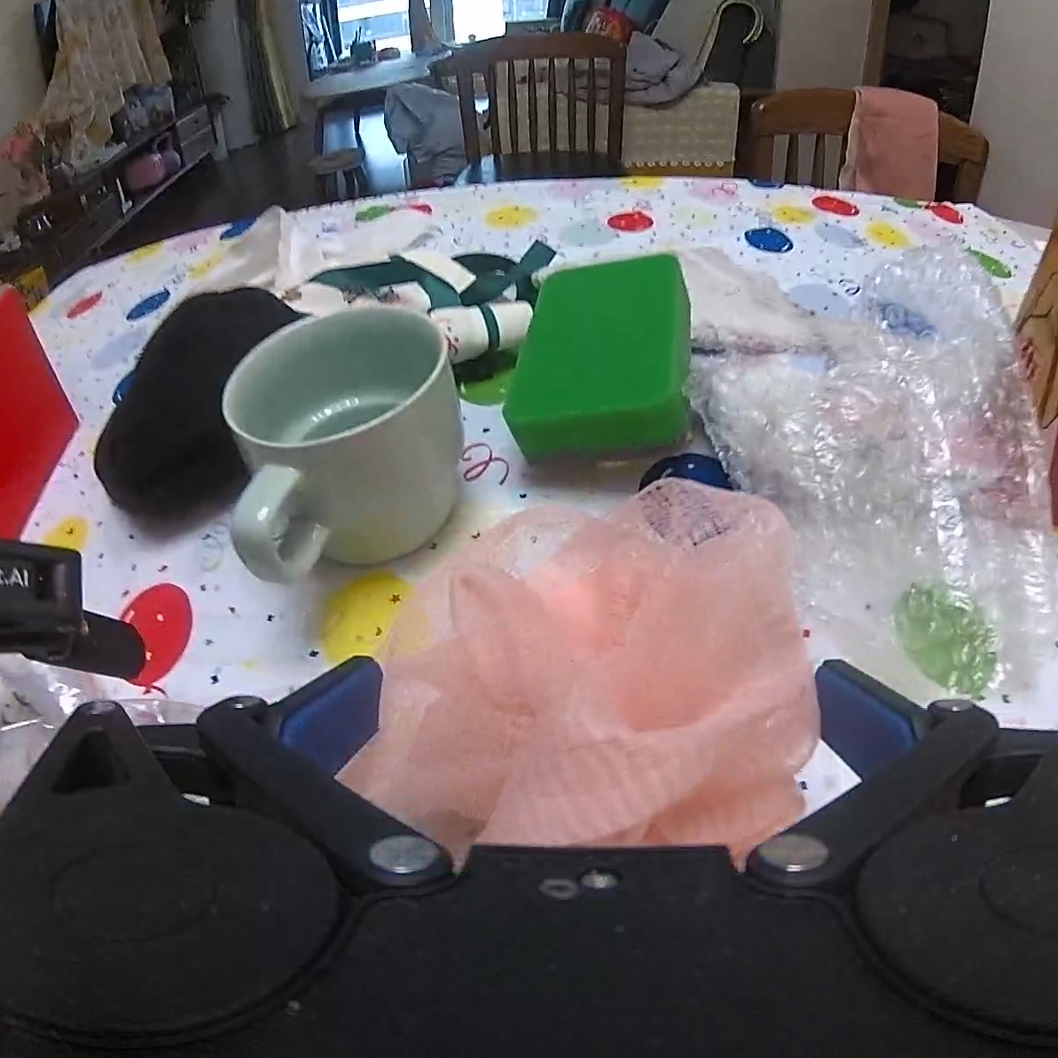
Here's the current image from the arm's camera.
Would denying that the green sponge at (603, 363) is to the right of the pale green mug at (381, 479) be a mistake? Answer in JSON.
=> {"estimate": "yes"}
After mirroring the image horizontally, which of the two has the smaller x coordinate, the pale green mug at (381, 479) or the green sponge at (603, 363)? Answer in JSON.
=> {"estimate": "the green sponge"}
